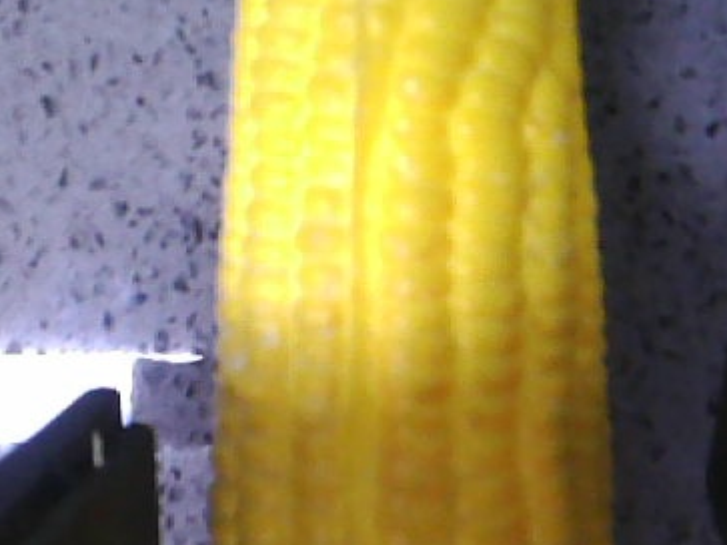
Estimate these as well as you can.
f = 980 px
fingertip-to-corn at pixel (411, 505) distance	0.012 m.
